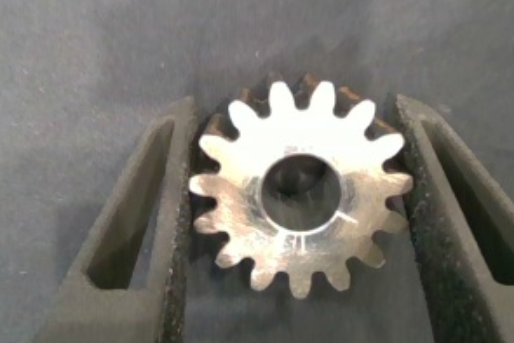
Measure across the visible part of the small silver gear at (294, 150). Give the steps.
Real span ≈ 3.5 cm
Opposite edges: (284, 84), (314, 272)
Apparent span = √((314 - 284)² + (272 - 84)²) = 190 px
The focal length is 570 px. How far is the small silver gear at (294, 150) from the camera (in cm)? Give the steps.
Distance = focal length · real span / apparent span = 570 · 3.5 / 190 = 10.5 cm
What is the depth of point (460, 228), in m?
0.084
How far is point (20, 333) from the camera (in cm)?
14.4
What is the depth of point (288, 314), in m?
0.139
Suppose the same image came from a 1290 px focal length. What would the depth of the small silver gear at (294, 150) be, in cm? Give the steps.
Distance = focal length · real span / apparent span = 1290 · 3.5 / 190 = 23.8 cm
